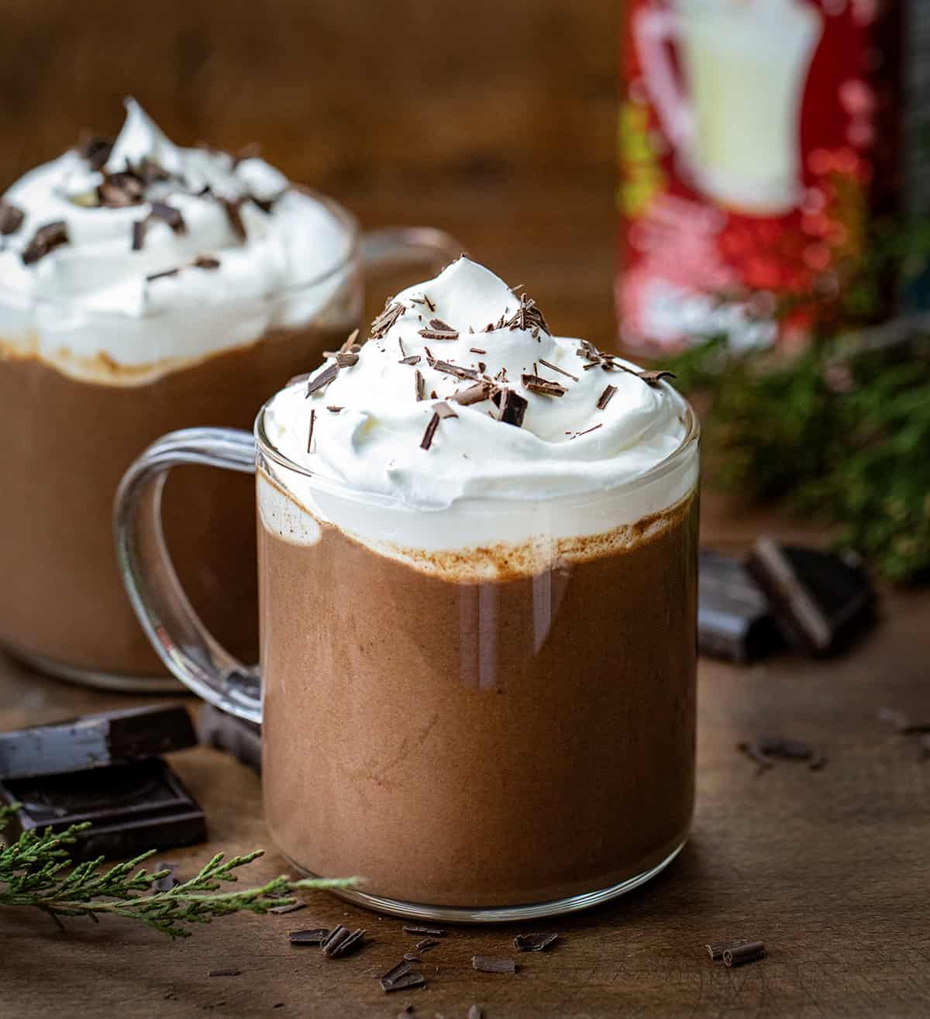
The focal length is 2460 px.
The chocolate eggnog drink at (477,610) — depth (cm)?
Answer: 43.8
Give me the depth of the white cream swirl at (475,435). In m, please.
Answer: 0.429
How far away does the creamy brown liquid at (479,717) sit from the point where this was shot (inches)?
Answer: 17.5
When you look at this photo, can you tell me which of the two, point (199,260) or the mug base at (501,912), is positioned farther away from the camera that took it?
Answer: point (199,260)
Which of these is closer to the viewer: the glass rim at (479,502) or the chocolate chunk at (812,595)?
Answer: glass rim
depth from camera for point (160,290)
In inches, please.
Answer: 20.6
